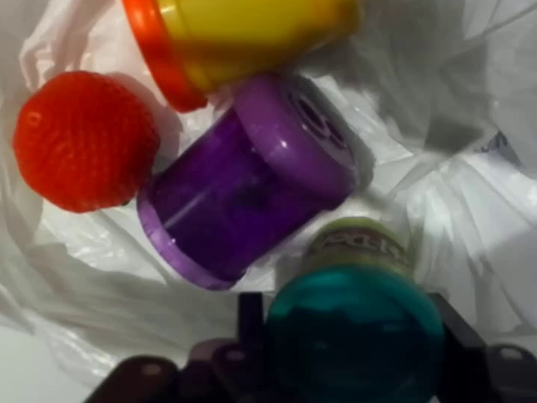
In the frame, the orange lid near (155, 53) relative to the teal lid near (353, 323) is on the left.
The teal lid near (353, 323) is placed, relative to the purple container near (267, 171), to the right in this shot.
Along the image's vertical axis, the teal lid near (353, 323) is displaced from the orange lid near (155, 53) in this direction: down.
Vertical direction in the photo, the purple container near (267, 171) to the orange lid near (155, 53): up.
